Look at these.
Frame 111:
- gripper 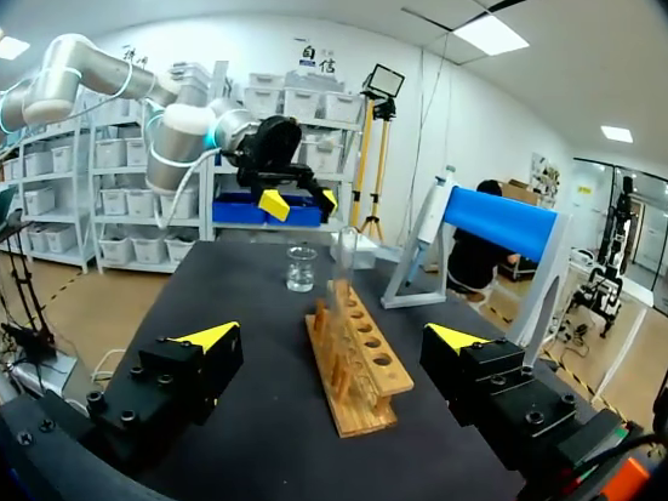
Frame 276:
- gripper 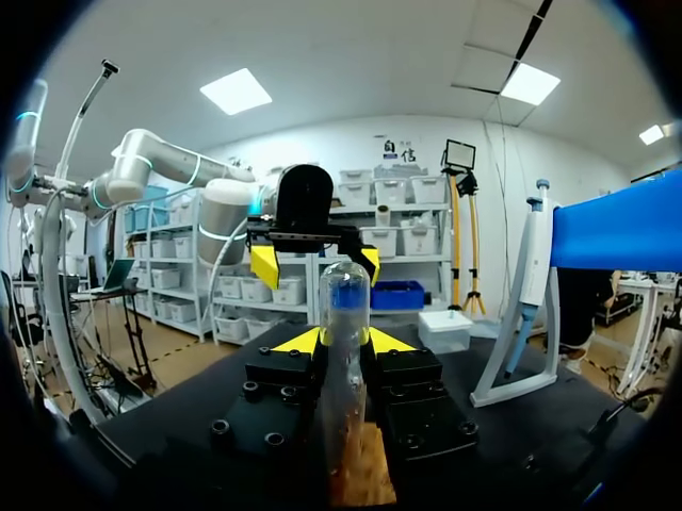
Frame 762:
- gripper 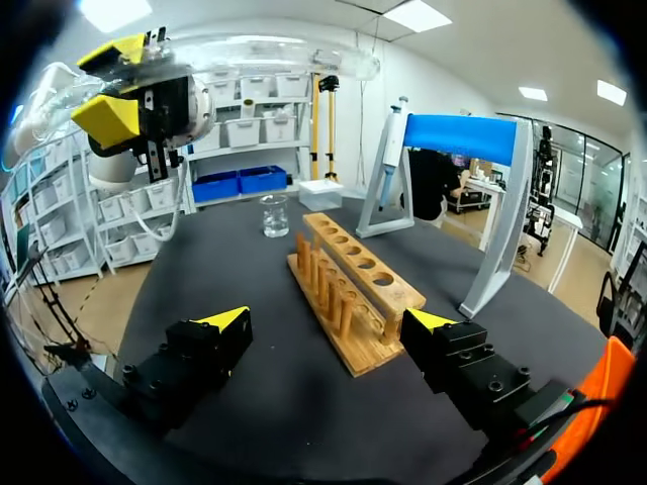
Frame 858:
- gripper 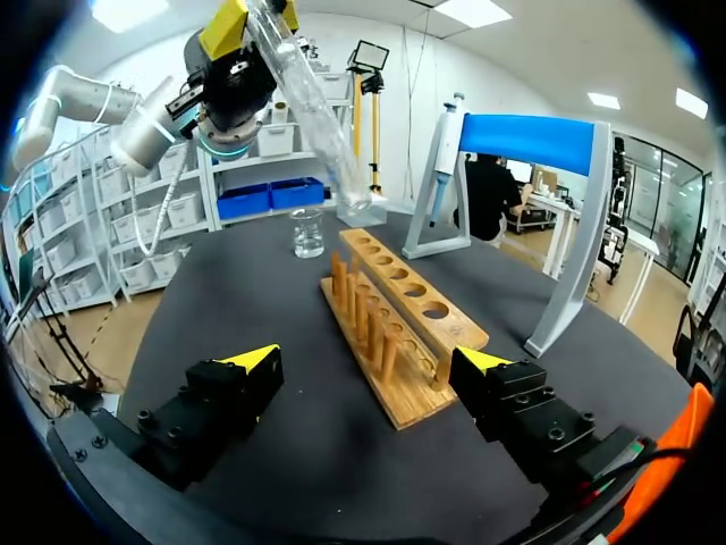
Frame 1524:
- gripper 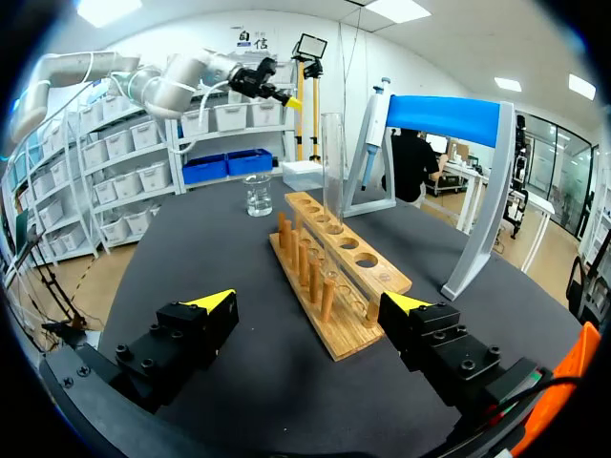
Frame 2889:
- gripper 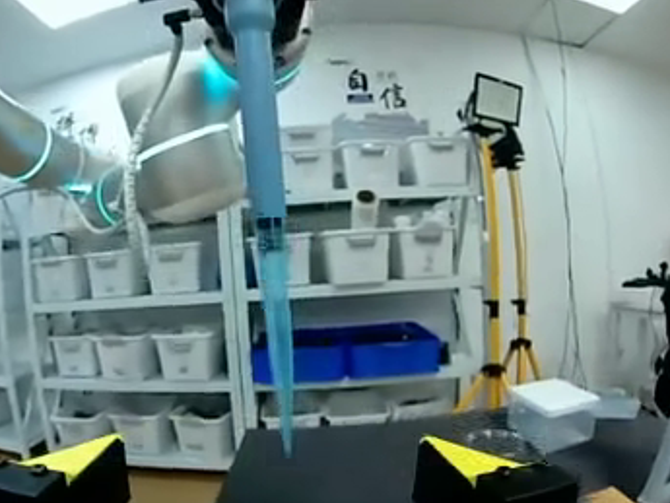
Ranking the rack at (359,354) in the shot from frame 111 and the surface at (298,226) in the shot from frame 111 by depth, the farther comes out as the surface at (298,226) in the shot from frame 111.
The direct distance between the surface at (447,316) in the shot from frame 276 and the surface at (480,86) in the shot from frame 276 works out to 2.365 m.
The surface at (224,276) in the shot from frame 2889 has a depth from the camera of 1.794 m.
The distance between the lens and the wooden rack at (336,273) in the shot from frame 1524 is 0.218 m.
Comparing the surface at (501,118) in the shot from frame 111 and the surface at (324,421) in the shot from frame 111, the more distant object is the surface at (501,118) in the shot from frame 111.
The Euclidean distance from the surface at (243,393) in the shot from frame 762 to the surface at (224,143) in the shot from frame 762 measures 1.920 m.
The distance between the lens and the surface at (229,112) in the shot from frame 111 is 0.417 m.
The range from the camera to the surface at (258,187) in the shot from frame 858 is 1.946 m.
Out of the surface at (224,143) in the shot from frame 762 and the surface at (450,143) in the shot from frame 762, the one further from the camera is the surface at (224,143) in the shot from frame 762.
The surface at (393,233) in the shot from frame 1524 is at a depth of 0.374 m.
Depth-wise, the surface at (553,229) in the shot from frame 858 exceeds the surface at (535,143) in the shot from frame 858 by 2.853 m.
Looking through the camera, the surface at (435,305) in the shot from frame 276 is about 1.735 m away.
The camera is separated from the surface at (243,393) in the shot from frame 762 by 0.155 m.
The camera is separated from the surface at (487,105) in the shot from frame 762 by 3.316 m.
